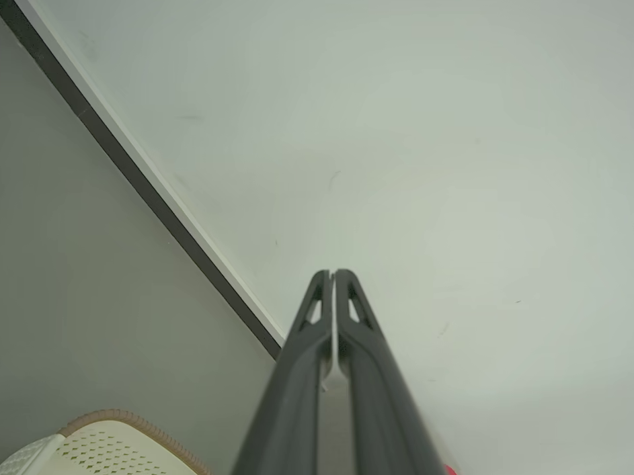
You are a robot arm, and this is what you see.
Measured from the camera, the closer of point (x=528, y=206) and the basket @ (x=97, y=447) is the basket @ (x=97, y=447).
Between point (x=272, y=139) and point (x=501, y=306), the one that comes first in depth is point (x=272, y=139).
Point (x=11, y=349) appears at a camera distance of 0.397m.
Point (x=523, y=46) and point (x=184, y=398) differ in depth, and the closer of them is point (x=523, y=46).
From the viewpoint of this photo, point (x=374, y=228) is 0.633m away.
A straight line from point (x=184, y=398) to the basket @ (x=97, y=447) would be 0.274m long.
